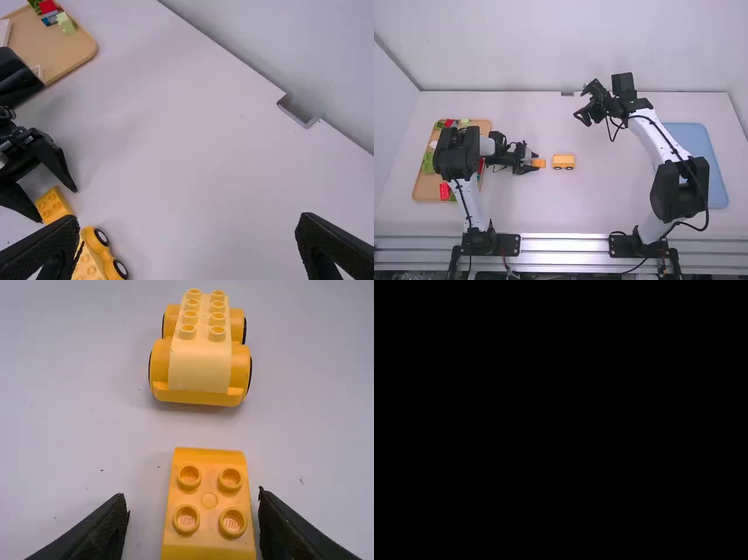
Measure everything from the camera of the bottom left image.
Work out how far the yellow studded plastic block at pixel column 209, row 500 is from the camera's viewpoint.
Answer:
approximately 0.085 m
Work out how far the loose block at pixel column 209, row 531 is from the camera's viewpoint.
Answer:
approximately 0.079 m
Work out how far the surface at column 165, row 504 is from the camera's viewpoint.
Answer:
approximately 0.104 m
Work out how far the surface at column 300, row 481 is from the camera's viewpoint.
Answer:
approximately 0.113 m
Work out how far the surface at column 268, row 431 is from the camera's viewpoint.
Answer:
approximately 0.132 m
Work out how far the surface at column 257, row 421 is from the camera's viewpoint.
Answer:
approximately 0.137 m
